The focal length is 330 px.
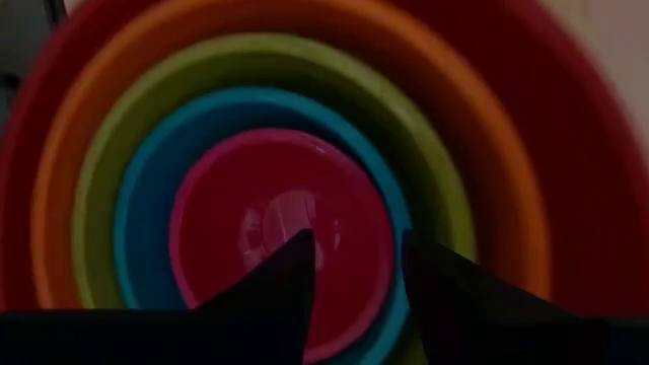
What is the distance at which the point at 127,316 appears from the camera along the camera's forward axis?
0.114 ft

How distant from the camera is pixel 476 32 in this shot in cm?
9.7

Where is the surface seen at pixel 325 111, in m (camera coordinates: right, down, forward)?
(0.000, -0.028, 0.125)

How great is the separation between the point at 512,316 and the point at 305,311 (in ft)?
0.15

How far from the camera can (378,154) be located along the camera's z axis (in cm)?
12.0

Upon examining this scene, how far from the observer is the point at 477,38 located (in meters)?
0.10

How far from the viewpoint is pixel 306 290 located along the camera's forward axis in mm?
82

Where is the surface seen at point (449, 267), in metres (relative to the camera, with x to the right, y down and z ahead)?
(0.029, 0.019, 0.076)

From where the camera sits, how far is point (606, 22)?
171 millimetres

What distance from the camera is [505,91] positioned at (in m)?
0.11

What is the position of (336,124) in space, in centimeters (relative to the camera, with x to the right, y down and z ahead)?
(0.4, -2.3, 12.4)

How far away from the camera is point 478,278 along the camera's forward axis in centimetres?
7.0

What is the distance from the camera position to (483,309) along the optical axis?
0.193ft
